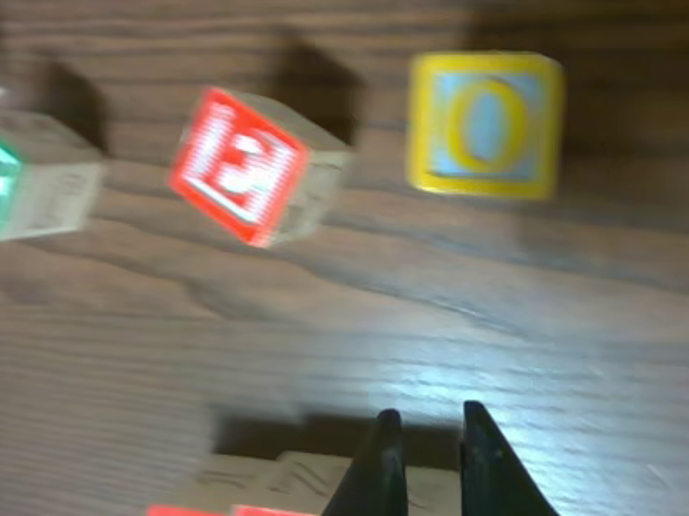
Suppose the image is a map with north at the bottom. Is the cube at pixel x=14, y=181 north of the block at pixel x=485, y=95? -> yes
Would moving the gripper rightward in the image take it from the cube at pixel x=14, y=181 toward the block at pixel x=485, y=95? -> yes
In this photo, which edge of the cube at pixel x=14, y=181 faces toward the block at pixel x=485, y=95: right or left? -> right
